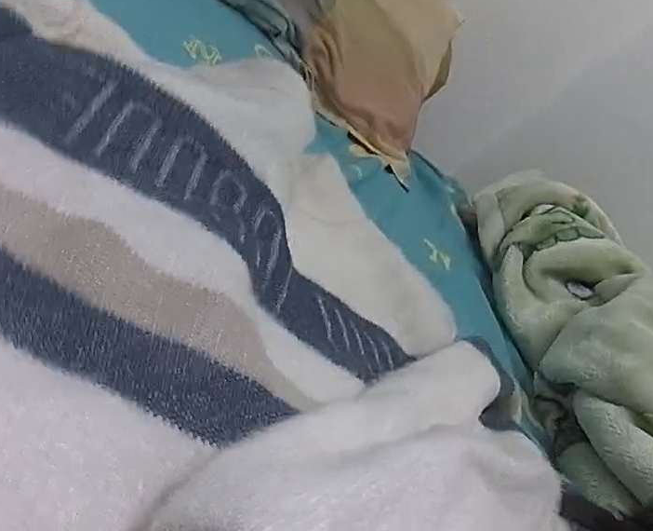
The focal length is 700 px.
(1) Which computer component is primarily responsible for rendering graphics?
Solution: The graphics processing unit (GPU)
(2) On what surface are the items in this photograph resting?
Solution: The items are resting on a bed covered with a teal sheet that bears small yellow markings.
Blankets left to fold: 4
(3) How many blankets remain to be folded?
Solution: 4 blankets
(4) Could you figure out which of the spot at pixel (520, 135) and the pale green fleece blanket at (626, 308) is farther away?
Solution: spot at pixel (520, 135)
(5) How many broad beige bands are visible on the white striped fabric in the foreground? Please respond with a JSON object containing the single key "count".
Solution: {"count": 1}
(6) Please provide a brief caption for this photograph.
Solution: Rumpled blankets and a pillow on a bed
